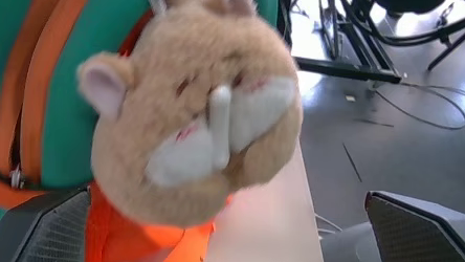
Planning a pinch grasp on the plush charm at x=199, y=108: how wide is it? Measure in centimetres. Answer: About 7.0 cm, judging by the image.
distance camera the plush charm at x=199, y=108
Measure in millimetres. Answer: The depth is 118 mm.
